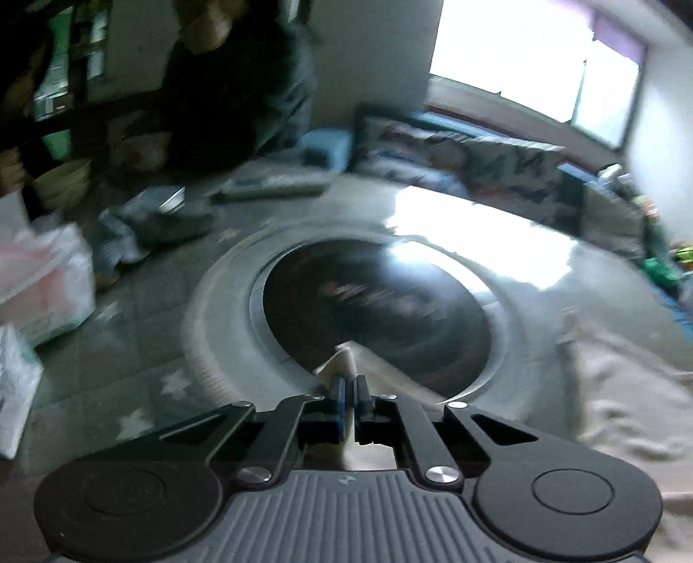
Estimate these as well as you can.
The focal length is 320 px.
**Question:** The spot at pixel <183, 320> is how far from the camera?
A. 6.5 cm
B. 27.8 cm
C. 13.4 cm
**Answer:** B

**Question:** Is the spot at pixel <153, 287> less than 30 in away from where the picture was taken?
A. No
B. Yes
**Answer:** B

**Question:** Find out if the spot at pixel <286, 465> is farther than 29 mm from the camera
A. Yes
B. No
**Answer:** A

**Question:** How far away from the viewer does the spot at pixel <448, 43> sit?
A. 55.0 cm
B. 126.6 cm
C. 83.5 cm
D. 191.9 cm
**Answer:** D

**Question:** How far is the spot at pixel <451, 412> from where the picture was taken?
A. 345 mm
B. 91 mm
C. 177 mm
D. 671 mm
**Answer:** B

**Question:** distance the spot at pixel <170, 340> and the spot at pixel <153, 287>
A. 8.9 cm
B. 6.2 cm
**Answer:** A

